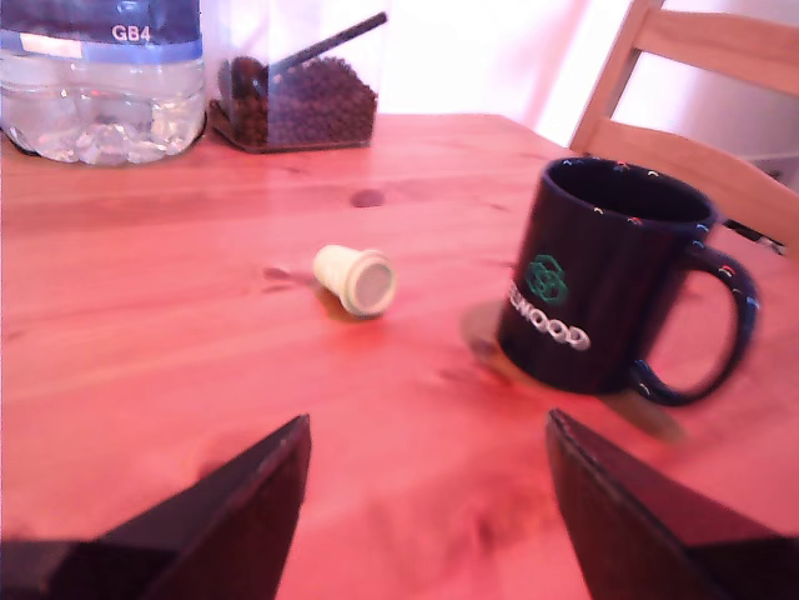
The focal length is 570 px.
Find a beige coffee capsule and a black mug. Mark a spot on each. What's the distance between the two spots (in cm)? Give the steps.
Beige coffee capsule: at (356, 279), depth: about 29.4 cm
Black mug: at (599, 286), depth: about 25.5 cm
Offset across the image: about 11.2 cm
Depth offset = 29.4 - 25.5 = 3.9 cm
Straight-line distance = sqrt(offset across the image^2 + depth offset^2) = sqrt(11.2^2 + 3.9^2) = 11.9 cm
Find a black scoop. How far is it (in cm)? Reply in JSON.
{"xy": [303, 50], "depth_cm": 48.9}
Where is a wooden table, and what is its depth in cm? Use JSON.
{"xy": [150, 364], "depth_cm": 25.7}
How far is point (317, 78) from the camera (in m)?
0.505
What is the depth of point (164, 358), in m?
0.261
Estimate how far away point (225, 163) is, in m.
0.472
